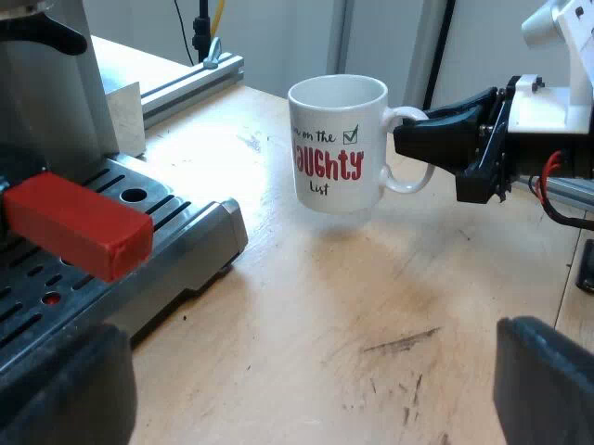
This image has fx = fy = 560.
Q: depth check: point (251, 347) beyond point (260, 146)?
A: No
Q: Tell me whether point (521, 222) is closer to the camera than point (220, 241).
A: No
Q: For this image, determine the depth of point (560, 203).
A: 59.0cm
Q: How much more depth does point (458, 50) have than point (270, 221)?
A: 82.7cm
